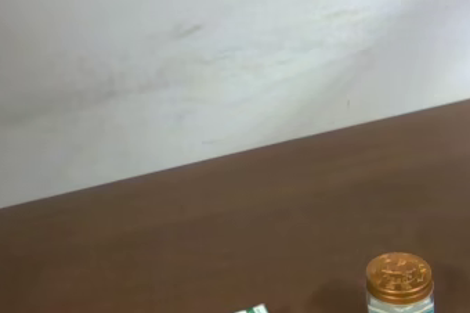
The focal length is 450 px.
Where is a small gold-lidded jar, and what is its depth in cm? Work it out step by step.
Pixel: (397, 272)
Endpoints: (367, 300), (433, 300)
Size in pixels = 433 − 367 = 66 px
Real size ≈ 3.9 cm
Distance from the camera = focal length × real size / size in pixels = 450 × 3.9 / 66 = 26.6 cm
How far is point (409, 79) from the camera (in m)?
0.587
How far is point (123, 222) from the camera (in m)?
0.539
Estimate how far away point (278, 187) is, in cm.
52.0
